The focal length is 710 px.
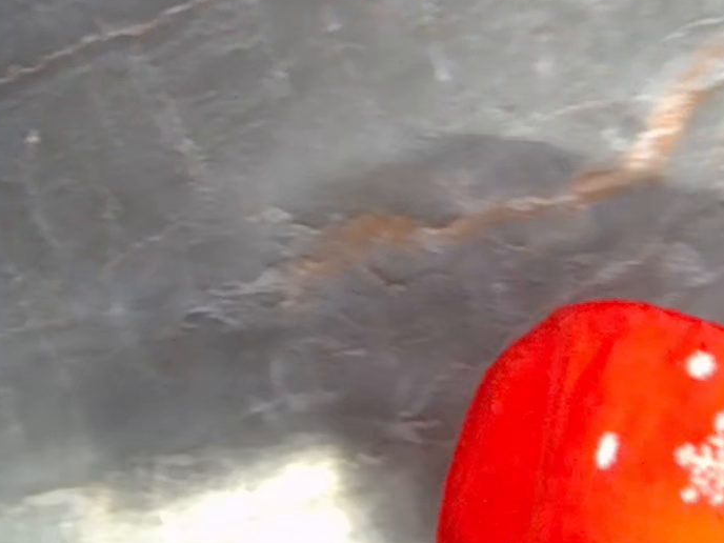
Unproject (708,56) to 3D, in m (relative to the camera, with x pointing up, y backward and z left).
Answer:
(0.040, -0.132, -0.069)

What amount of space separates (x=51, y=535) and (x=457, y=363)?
7.6 centimetres

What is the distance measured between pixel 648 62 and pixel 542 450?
0.072 m

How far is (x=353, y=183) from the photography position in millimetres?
125

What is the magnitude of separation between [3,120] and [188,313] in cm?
3.9

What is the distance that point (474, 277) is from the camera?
0.133 meters

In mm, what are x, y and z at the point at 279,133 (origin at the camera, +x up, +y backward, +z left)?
(22, -121, 13)

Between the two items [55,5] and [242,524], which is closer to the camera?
[55,5]

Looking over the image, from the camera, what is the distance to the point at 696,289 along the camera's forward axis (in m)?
0.142

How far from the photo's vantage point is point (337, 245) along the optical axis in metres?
0.127

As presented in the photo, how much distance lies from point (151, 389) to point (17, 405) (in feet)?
0.067

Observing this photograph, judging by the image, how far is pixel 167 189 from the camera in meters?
0.120

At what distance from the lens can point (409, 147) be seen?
4.95 inches

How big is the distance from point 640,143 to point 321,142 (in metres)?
0.062

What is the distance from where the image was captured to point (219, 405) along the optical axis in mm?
130

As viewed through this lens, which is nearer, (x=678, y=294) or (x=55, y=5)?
(x=55, y=5)

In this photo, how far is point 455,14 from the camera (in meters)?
0.122

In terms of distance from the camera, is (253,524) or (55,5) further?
(253,524)

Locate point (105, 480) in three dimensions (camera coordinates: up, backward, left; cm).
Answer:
(-3.3, -12.9, 4.3)

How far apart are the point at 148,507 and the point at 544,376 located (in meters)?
0.075

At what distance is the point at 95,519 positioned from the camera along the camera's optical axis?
0.426 feet
